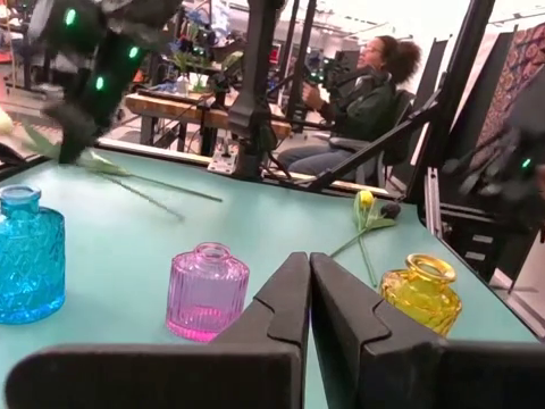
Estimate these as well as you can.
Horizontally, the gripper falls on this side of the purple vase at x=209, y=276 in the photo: right
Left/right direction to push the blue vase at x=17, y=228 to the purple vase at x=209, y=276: right.
